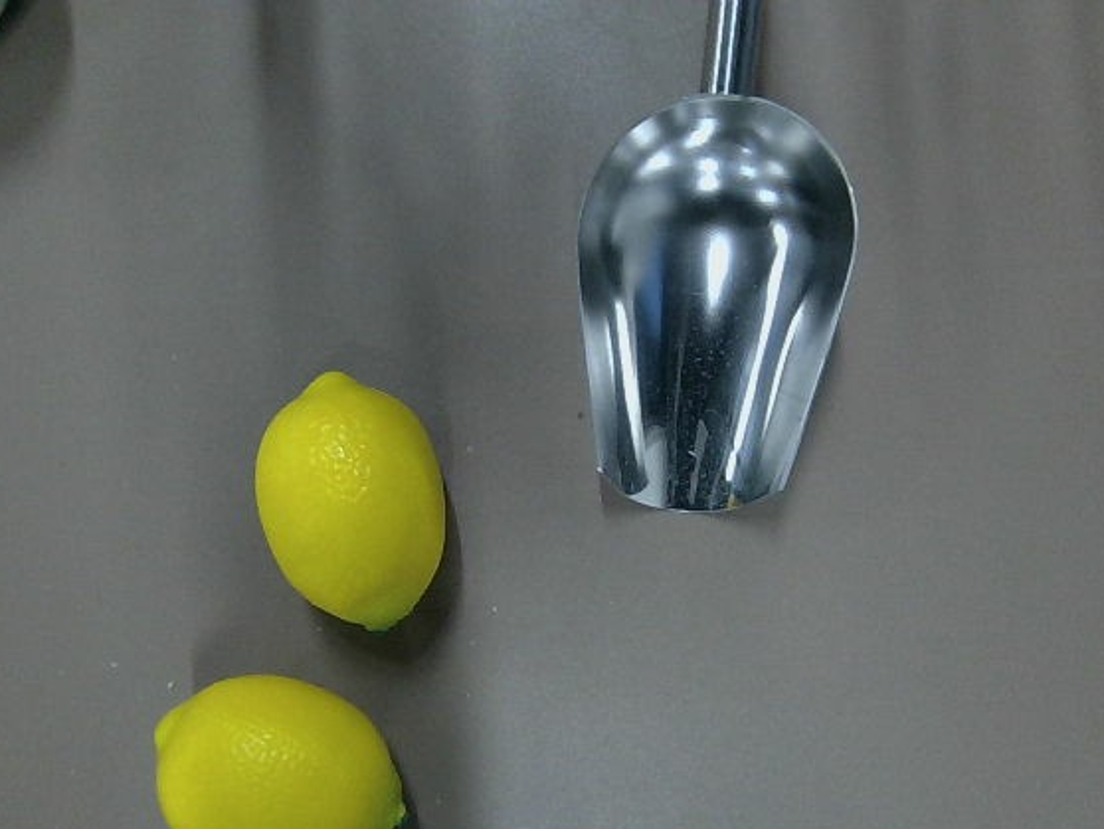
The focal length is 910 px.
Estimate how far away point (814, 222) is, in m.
0.318
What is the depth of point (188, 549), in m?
0.370
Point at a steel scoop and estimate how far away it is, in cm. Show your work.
Location: (717, 317)
Edges: (578, 256), (853, 256)
Size in the image = 853 - 578 = 275 px
Physical size ~ 9.6 cm
Distance = focal length * physical size / size in the image = 910 * 9.6 / 275 = 31.8 cm
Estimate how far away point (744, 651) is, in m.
0.359
